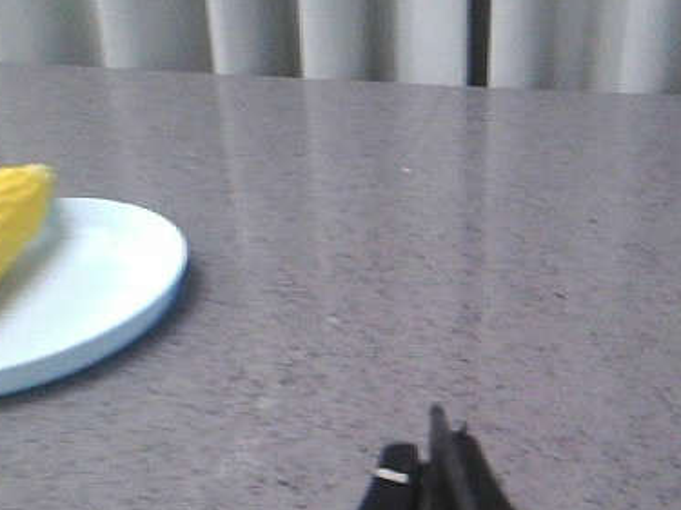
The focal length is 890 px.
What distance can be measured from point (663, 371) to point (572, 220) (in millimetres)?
160

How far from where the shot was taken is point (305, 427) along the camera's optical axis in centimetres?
37.3

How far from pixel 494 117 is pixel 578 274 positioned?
0.264 m

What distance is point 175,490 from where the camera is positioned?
0.344 m

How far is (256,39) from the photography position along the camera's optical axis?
848 millimetres

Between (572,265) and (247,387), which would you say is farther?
(572,265)

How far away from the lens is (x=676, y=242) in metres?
0.502

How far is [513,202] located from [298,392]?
23.1 cm

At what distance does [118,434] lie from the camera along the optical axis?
37.8 cm

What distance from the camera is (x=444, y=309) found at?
449mm

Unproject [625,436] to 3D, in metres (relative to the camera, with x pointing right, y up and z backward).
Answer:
(0.115, -0.073, -0.353)

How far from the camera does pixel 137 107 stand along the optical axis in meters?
0.763

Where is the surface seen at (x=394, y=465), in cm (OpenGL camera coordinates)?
(0.6, -2.5, -10.4)

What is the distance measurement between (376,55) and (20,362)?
534mm

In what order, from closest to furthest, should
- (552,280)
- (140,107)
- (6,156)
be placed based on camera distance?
(552,280)
(6,156)
(140,107)

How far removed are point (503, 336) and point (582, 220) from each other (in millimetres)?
142

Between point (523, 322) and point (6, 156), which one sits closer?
point (523, 322)

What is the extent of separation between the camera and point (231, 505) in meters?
0.334

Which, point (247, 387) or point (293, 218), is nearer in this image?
point (247, 387)

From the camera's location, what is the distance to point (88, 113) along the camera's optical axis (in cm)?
75.9

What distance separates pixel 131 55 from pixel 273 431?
59.5 centimetres

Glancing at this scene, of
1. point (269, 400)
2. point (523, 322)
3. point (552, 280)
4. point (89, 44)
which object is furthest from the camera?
point (89, 44)

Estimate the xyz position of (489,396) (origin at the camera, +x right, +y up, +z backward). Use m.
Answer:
(0.064, -0.061, -0.382)
